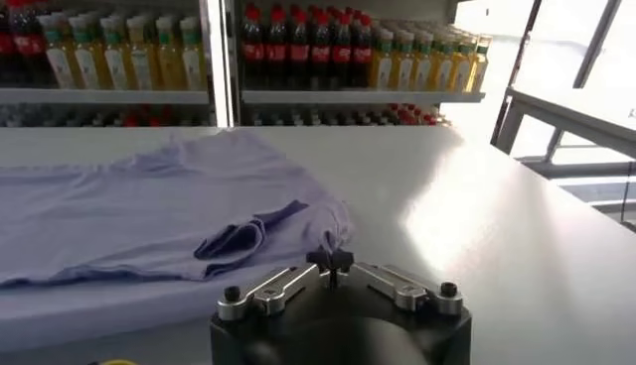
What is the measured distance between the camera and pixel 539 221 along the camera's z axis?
38.4 centimetres

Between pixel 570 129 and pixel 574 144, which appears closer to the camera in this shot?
pixel 570 129

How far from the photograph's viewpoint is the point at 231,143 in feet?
1.66

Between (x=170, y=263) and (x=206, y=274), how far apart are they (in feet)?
0.11

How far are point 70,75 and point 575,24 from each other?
239.9cm

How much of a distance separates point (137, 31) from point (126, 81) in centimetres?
15.1

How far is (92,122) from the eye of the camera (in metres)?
1.16

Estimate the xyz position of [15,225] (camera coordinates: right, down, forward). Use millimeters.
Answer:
(-283, 36, 302)

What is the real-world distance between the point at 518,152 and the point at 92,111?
7.997 ft

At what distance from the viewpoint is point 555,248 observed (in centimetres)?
34.1

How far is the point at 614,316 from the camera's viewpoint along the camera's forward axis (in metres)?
0.27

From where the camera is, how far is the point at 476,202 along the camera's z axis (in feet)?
1.35

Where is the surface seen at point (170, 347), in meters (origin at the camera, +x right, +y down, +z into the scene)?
(-0.102, 0.109, 0.220)

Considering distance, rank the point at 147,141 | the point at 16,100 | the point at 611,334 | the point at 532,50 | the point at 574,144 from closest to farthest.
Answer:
the point at 611,334
the point at 147,141
the point at 16,100
the point at 532,50
the point at 574,144

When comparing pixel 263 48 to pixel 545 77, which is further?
pixel 545 77

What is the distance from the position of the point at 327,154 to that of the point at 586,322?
354mm

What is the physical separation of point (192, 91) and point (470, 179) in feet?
2.84

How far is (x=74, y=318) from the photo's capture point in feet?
0.67

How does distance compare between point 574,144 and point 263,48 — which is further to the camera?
point 574,144

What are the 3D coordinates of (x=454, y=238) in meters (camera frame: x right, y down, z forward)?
(0.140, 0.055, 0.346)

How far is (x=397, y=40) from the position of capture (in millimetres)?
1091

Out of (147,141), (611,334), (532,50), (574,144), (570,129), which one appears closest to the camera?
(611,334)

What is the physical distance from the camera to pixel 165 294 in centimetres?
23.3
